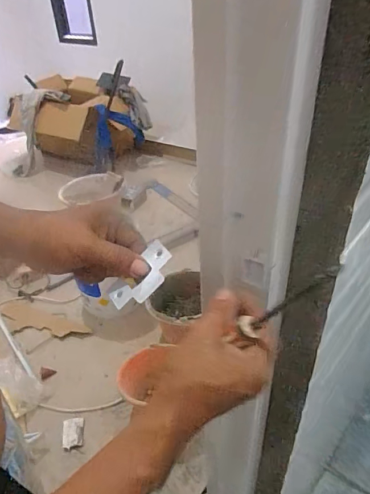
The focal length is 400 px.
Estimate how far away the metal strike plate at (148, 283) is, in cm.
37.1
